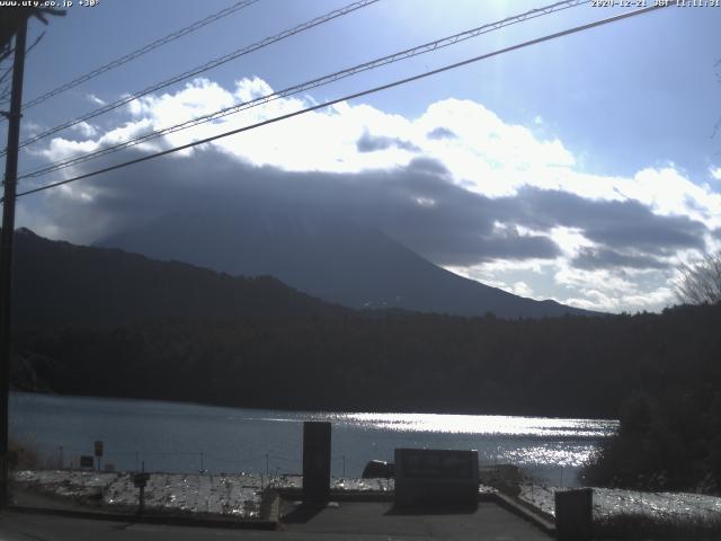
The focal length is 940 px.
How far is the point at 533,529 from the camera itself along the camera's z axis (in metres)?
18.0

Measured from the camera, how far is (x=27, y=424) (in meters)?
60.5

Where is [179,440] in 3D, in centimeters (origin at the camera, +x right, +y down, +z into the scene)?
(-1067, 1000, 5528)

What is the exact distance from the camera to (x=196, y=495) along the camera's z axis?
69.4ft

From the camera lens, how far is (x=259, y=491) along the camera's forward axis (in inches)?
859

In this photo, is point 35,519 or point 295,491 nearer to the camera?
point 35,519

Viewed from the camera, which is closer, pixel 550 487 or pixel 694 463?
pixel 550 487

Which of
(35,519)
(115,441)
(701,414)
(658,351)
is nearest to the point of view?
(35,519)

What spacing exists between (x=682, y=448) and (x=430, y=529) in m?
27.5

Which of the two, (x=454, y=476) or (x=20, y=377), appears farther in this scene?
(x=20, y=377)

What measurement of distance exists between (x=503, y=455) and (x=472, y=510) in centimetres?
3862

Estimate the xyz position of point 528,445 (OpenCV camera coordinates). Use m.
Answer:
(12.03, 12.51, 66.94)

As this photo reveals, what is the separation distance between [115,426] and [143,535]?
160 ft

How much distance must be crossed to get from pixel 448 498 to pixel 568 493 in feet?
18.2

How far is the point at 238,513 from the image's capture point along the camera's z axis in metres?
18.6

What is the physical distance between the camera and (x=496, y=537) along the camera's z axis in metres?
17.1

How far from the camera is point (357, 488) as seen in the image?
75.8 ft

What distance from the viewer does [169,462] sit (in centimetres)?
4350

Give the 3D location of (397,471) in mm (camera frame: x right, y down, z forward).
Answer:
(816, 4479, 20875)

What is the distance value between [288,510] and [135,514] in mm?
3276

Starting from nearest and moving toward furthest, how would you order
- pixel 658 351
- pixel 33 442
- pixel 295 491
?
pixel 295 491 < pixel 33 442 < pixel 658 351

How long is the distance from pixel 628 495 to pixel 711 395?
2355 centimetres

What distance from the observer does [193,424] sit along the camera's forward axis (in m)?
67.9
